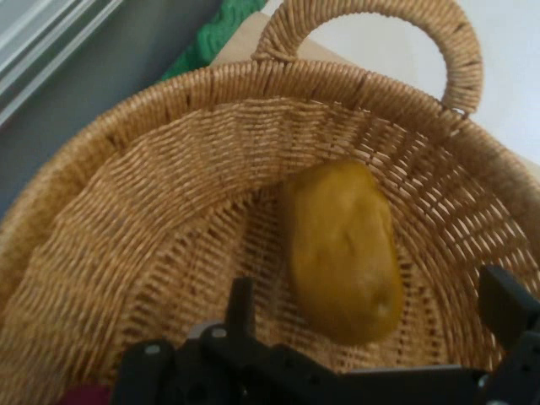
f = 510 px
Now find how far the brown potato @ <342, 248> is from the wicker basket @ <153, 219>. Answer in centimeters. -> Approx. 10.2 centimeters
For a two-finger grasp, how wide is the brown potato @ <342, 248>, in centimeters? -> Approx. 5.5 centimeters
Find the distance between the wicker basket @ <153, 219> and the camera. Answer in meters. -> Approx. 0.274 meters
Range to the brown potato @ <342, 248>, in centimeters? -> Approx. 25.2 centimeters
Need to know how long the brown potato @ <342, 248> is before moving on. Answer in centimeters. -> Approx. 9.7 centimeters
